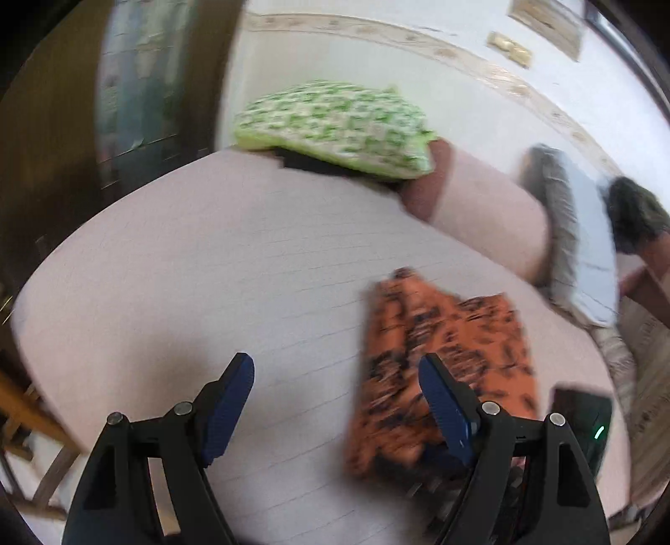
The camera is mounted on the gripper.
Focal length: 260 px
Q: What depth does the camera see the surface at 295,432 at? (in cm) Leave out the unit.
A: 20.6
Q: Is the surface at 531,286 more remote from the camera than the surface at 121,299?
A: Yes.
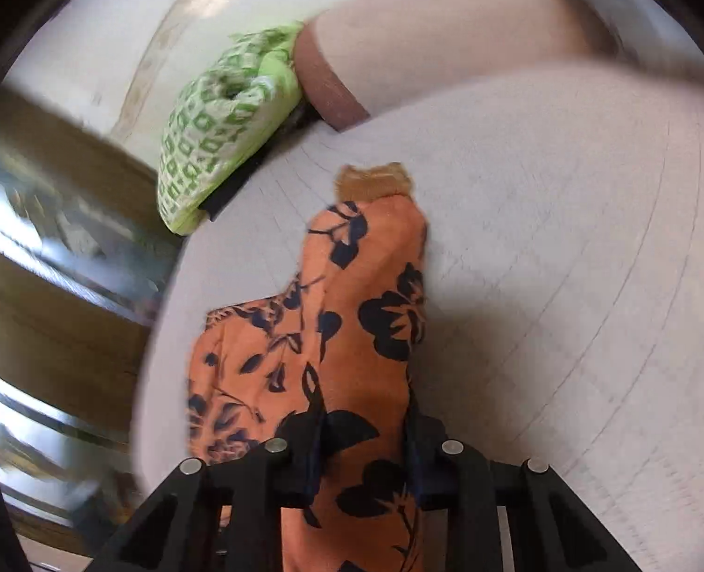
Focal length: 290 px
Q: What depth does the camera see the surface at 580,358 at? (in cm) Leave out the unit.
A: 11.1
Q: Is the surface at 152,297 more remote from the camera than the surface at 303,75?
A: Yes.
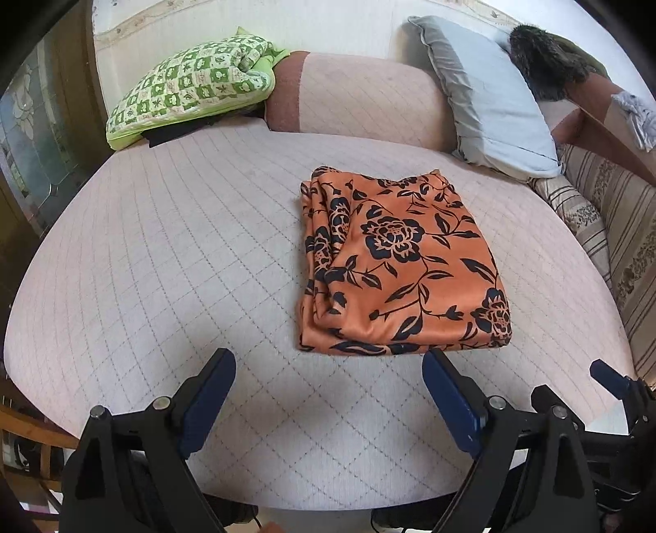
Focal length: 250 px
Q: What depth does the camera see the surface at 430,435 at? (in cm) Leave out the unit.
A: 18.9
